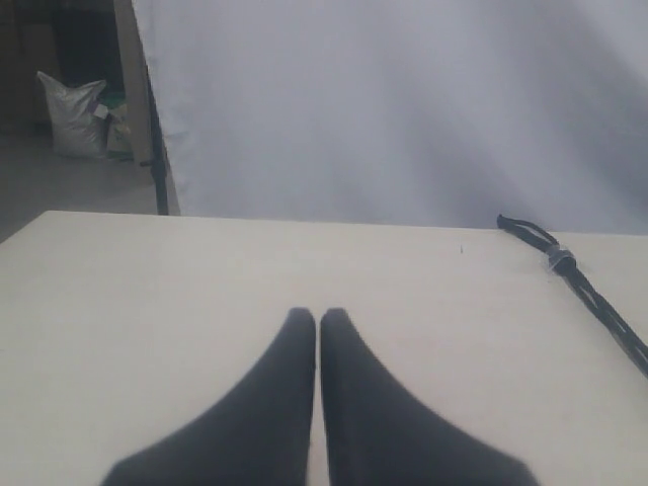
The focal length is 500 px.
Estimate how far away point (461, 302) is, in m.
0.553
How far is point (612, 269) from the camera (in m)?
0.631
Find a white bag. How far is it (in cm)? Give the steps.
Pixel: (79, 132)
Opposite edges: (71, 88), (71, 156)
Span in pixels = 156 - 88 = 68 px
Real span ~ 41.5 cm
Distance from the camera = focal length * real span / span in pixels = 500 * 41.5 / 68 = 305.1 cm
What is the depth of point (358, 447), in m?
0.061
